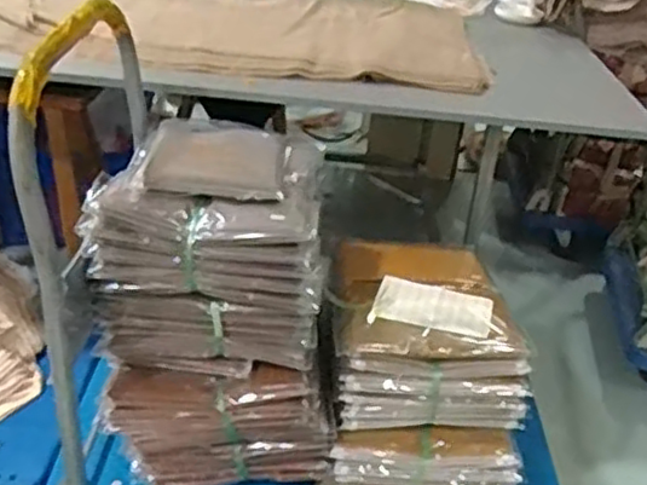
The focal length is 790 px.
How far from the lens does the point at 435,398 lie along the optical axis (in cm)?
125.3

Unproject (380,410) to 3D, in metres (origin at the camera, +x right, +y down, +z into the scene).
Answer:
(0.091, 0.269, 1.256)

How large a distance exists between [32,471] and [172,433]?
26.9cm

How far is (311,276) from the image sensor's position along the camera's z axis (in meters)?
1.142

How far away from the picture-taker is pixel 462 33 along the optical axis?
183.0 centimetres

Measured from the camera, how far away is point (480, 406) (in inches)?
49.57

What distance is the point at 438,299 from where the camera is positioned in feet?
4.390

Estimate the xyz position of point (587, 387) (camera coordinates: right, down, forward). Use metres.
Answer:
(0.643, 0.354, 1.877)

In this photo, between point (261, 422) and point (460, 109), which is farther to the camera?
point (460, 109)

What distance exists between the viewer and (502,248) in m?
2.317

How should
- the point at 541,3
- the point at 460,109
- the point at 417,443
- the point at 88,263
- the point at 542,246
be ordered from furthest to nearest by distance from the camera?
the point at 542,246, the point at 541,3, the point at 460,109, the point at 417,443, the point at 88,263

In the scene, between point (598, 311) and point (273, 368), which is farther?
point (598, 311)

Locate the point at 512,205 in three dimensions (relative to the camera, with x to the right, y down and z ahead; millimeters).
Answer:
(611, -122, 2523)

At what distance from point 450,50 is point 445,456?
902mm

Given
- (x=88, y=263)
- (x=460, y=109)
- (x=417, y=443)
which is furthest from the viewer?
(x=460, y=109)

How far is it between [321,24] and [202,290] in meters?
0.867

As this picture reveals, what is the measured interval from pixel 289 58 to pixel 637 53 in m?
0.947

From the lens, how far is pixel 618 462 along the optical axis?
1650 mm

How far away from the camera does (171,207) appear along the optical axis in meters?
1.128

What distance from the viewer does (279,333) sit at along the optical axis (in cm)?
117.9

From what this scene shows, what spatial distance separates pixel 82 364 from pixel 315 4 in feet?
3.189

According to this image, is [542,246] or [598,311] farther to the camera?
[542,246]

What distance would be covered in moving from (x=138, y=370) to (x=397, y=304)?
422 mm
